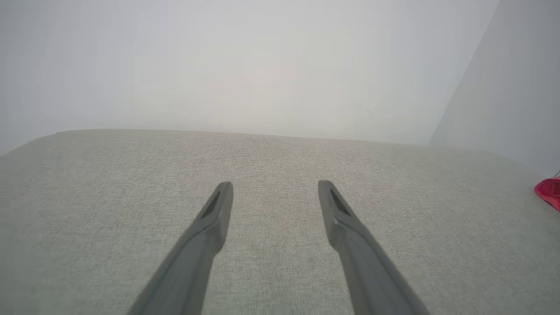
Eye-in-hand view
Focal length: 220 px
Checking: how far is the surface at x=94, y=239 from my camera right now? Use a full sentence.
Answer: The surface at x=94, y=239 is at a depth of 19.2 cm.
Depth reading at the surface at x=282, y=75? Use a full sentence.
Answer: The range from the camera to the surface at x=282, y=75 is 53.1 cm.
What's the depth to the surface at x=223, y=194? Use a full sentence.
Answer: The surface at x=223, y=194 lies at roughly 9.3 cm from the camera.
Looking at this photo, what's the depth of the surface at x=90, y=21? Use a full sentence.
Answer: In this image, the depth of the surface at x=90, y=21 is roughly 41.4 cm.
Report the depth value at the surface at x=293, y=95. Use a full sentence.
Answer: The surface at x=293, y=95 has a depth from the camera of 56.0 cm.
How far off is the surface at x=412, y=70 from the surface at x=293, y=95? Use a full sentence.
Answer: Measured point to point, the surface at x=293, y=95 and the surface at x=412, y=70 are 33.2 cm apart.
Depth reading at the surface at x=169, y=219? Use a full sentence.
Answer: The surface at x=169, y=219 sits 21.9 cm from the camera.
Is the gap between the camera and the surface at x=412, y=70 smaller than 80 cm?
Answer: Yes
